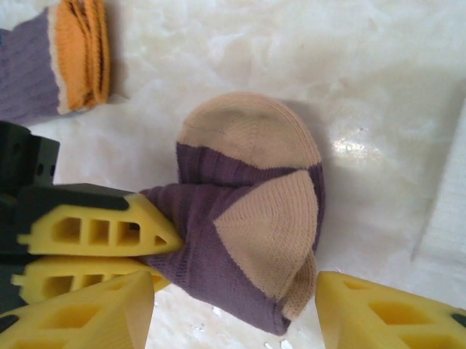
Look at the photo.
Prompt: Estimate where the sock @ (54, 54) is relative to the camera in 3D, returning x, y, z in mm with axes x forward, y right, z down.
Response: [220, -139, -95]

